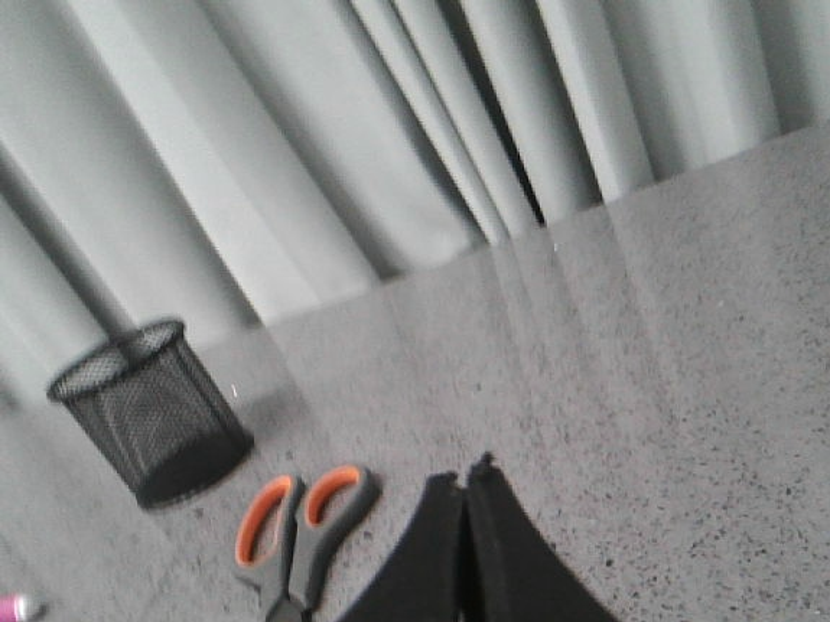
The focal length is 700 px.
> The gripper needs to line up with the pen; what side-to-side move does that take in cm? Reply in plain English.
Should be 25 cm left.
> Quick one: depth of the pen in cm? Reply in plain English.
41 cm or so.
> In the wrist-mounted camera's frame, is an up or a down shift needed to point at the pen? Reply in plain English.
The gripper should go down.
